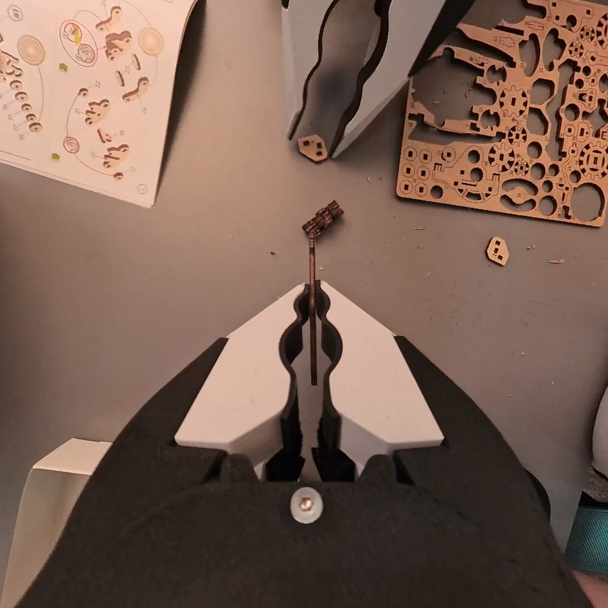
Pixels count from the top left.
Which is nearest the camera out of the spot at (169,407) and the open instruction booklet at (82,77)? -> The spot at (169,407).
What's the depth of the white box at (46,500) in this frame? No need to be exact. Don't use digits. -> Eight inches.
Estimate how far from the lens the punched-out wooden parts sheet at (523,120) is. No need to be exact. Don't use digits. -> Eight inches.
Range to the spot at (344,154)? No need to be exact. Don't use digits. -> Eight inches.
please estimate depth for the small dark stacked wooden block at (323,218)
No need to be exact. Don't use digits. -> Eight inches.
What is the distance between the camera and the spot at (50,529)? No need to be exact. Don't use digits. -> Eight inches.
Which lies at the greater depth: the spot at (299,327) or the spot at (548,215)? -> The spot at (548,215).
